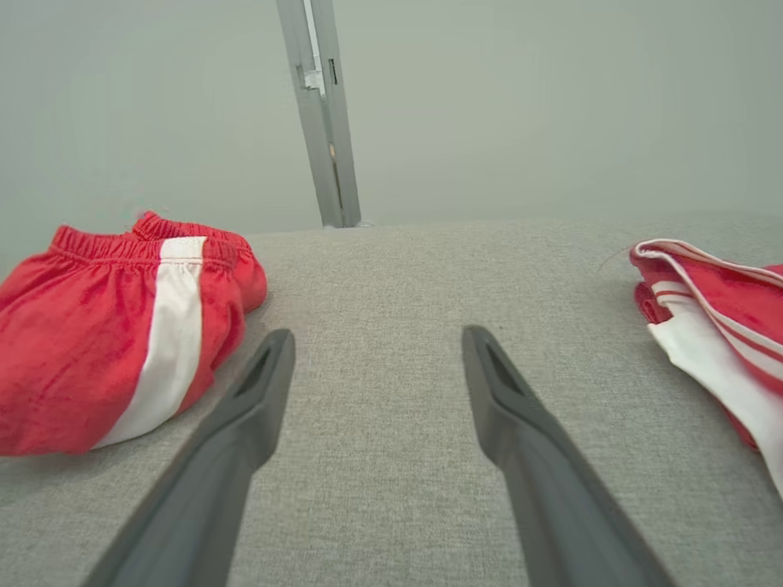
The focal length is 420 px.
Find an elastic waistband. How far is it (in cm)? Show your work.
Location: (86, 246)
Edges: (52, 241), (237, 256)
Size in pixels = sqrt((237 - 52)**2 + (256 - 241)**2) = 186 px
Real size ~ 10.7 cm
Distance = focal length * real size / size in pixels = 420 * 10.7 / 186 = 24.2 cm
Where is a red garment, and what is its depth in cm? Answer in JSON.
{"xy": [155, 228], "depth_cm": 26.5}
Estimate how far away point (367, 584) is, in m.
0.165
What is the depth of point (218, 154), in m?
0.725
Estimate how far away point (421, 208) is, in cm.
74.5
